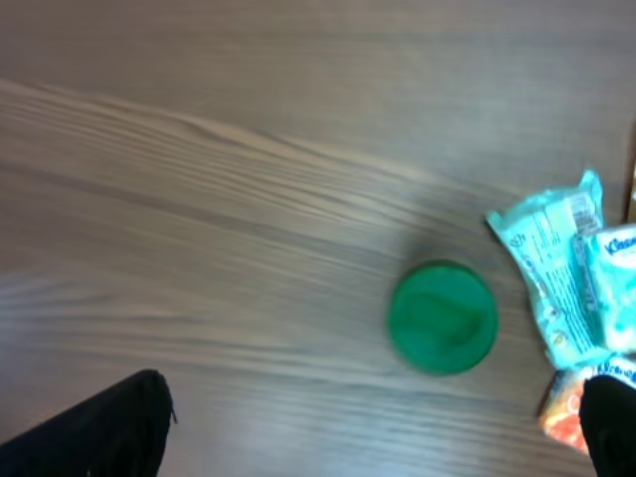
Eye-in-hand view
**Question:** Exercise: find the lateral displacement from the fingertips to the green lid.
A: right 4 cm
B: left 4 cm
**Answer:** A

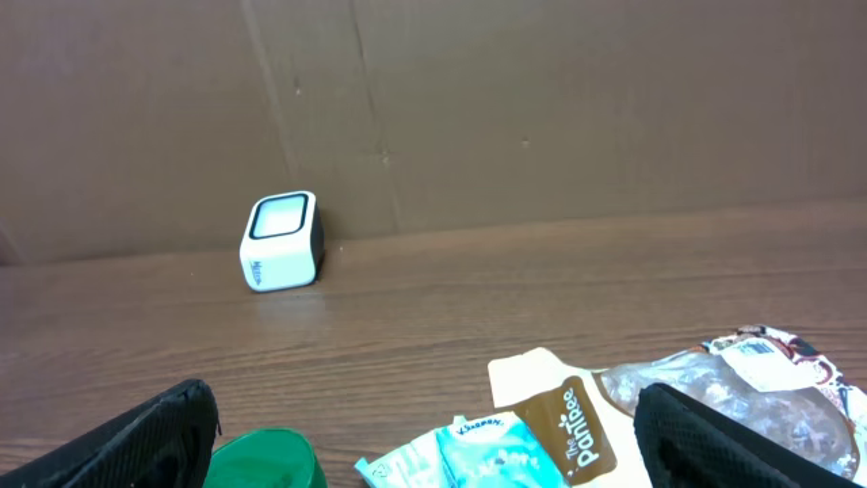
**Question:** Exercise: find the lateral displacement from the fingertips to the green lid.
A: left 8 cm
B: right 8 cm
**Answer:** A

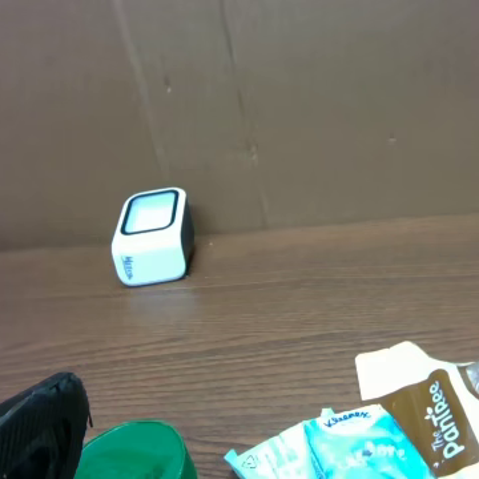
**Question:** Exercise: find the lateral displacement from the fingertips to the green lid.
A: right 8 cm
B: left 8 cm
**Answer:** B

